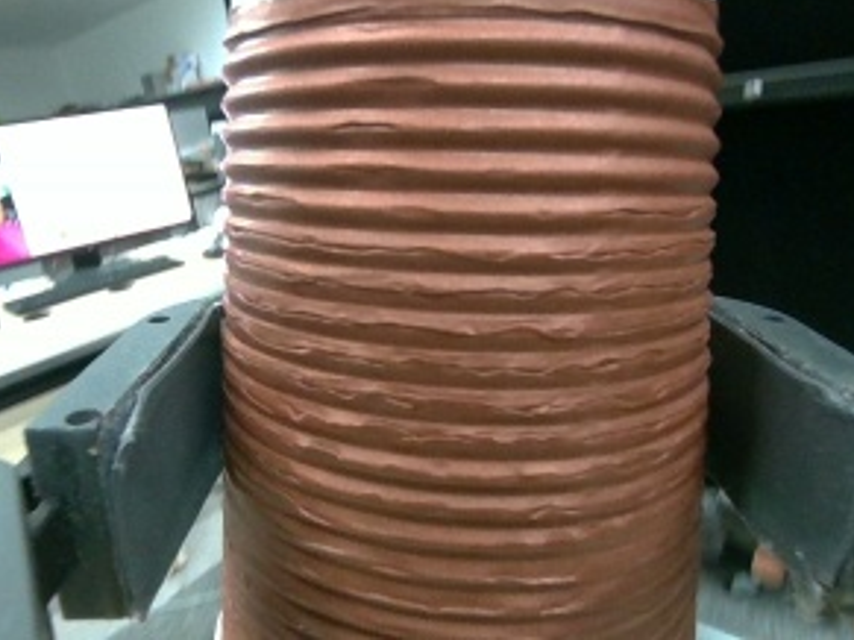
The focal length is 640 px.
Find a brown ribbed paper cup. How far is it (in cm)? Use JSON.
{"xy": [471, 130], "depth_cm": 6.0}
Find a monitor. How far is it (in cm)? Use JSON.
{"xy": [63, 186], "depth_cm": 166.0}
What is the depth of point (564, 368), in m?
0.064
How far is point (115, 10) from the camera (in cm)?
563.5
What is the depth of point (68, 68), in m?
5.813
